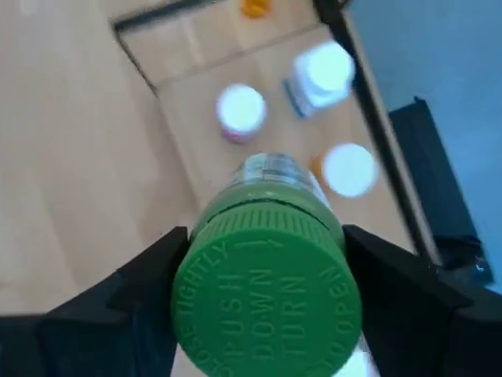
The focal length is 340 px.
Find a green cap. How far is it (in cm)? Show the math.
Pixel: (259, 288)
Endpoints: (174, 289), (357, 289)
Size in the image = 357 − 174 = 183 px
Real size ≈ 4.0 cm
Depth = focal length × real size ÷ size in the image = 340 × 4.0 ÷ 183 = 7.4 cm
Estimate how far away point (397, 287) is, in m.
0.071
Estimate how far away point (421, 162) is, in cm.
72.6
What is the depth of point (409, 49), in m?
1.235
